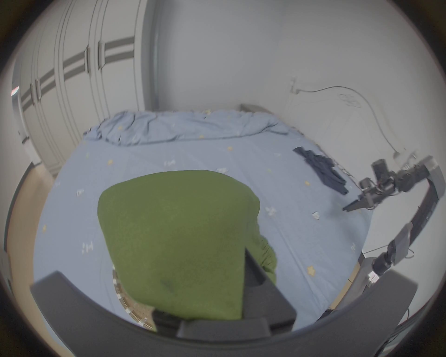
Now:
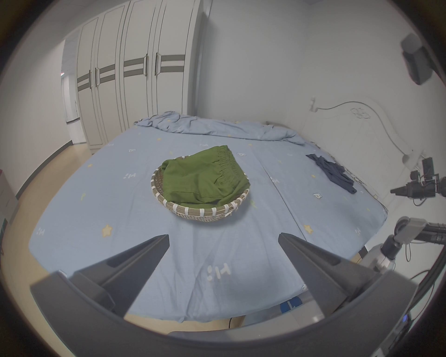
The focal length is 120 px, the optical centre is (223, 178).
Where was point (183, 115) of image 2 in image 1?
[139, 113]
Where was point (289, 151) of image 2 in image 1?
[276, 148]
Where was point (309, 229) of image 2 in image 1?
[312, 269]
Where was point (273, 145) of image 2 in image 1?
[256, 142]
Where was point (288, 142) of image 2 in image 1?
[271, 133]
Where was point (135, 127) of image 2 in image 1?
[83, 142]
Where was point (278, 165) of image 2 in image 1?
[270, 178]
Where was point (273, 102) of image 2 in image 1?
[247, 82]
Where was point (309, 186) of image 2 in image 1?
[306, 203]
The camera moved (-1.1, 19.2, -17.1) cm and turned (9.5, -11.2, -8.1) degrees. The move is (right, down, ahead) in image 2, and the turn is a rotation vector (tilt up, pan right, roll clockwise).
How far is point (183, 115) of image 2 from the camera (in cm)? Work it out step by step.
Match in image 1: (139, 113)
Lens distortion: too large to triangulate
Depth by eye ≈ 102.4 cm
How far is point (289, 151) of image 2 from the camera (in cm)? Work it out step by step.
Match in image 1: (276, 148)
Lens distortion: too large to triangulate
Depth by eye ≈ 85.2 cm
